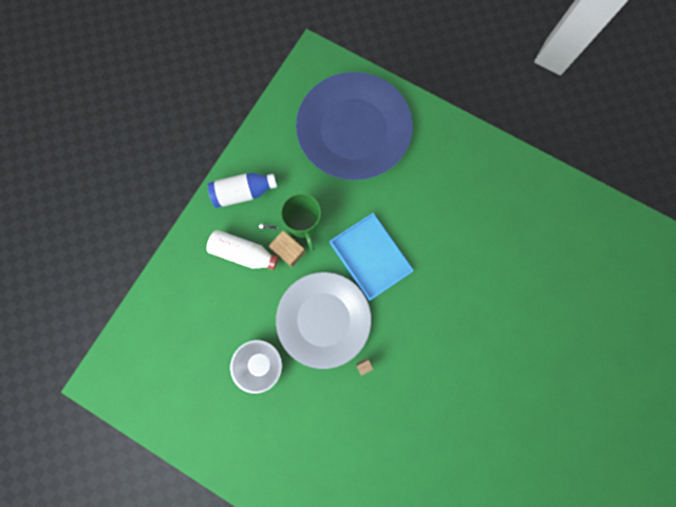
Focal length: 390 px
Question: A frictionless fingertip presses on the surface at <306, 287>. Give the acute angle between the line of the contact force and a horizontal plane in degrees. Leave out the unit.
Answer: 68

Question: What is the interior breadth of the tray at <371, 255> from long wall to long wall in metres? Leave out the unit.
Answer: 0.110

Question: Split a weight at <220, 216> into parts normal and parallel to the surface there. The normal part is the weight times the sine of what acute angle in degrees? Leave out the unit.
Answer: 90

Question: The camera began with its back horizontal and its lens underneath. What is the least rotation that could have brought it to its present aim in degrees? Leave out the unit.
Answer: 10

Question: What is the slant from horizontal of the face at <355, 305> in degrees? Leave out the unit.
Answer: 22

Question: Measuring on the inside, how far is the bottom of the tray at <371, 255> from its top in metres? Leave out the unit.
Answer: 0.014

